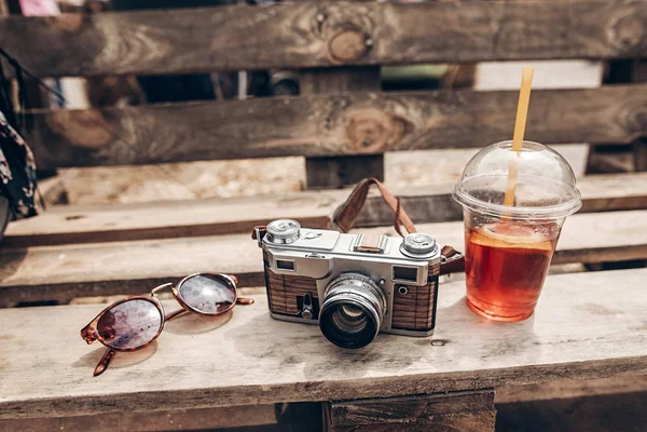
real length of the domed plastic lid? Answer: Probably 3.8 inches.
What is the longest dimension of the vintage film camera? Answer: I'd put the vintage film camera at 5.2 inches.
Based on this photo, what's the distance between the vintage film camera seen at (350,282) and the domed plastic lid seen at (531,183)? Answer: roughly 7.2 inches
